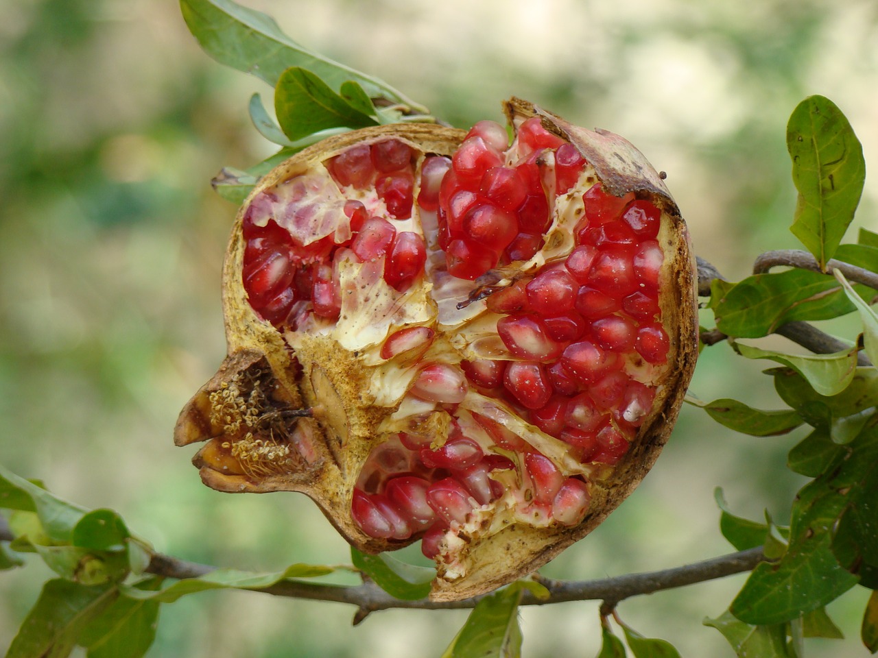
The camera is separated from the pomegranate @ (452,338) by 0.222 m.
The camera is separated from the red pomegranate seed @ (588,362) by 0.212 m.
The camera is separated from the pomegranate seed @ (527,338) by 0.215 m.
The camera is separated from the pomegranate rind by 0.217 m.
